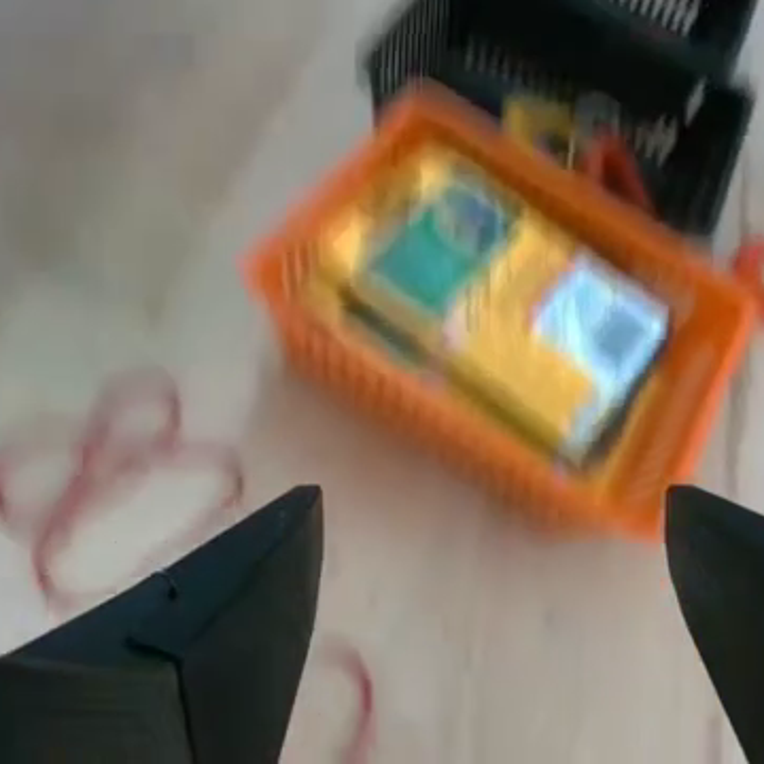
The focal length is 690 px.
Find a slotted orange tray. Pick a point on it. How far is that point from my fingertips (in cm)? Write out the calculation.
Where the fingertips would meet: pixel (491, 509), depth ~ 11.0 cm
Slotted orange tray: pixel (603, 499), depth ~ 22.4 cm
Ahead = object depth - fingertip depth = 22.4 - 11.0 = 11.4 cm
Right of the fingertips ~ 4.7 cm
Down from the fingertips ~ 1.7 cm
Distance = sqrt(ahead**2 + right**2 + down**2) = sqrt(11.4**2 + 4.7**2 + 1.7**2) = 12.4 cm
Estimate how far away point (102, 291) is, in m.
0.26
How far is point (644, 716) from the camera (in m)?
0.24
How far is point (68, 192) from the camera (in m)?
0.28
